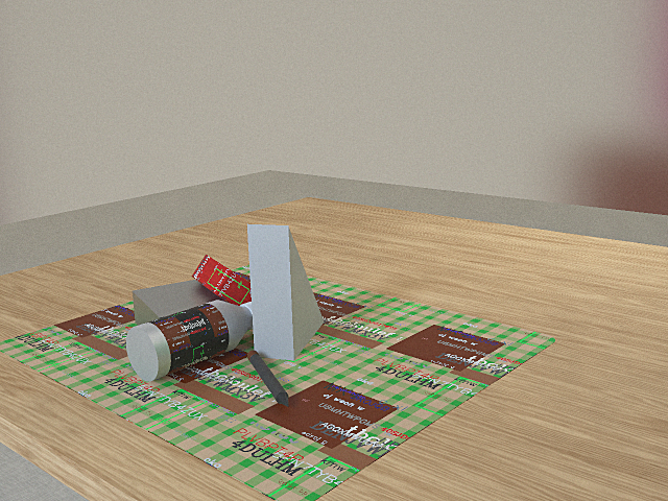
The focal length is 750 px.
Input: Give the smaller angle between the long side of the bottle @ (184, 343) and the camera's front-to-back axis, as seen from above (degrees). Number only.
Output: 43
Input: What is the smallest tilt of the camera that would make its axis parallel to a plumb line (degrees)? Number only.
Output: 75
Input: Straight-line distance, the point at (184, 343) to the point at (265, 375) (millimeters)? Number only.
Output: 90
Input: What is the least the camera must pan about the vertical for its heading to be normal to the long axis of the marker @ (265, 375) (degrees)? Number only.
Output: 69
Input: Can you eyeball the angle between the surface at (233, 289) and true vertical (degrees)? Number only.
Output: 0
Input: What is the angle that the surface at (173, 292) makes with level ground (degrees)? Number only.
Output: 0
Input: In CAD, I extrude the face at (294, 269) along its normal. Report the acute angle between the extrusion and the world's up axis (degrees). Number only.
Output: 90
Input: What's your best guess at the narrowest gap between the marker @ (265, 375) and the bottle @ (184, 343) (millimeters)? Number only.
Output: 20
